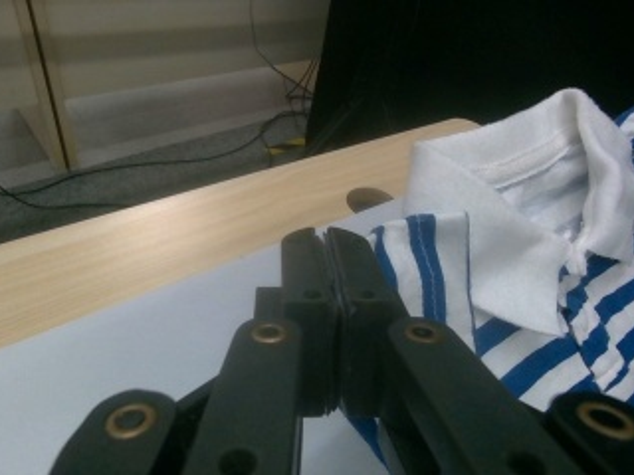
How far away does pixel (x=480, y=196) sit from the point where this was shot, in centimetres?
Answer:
around 14.9 centimetres
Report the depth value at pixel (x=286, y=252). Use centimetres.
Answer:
around 10.3 centimetres
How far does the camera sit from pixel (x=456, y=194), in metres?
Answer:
around 0.147 metres
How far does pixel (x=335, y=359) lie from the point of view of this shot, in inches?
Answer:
around 3.3 inches
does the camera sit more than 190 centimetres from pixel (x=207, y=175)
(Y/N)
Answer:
N
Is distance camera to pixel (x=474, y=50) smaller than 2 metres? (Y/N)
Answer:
Y
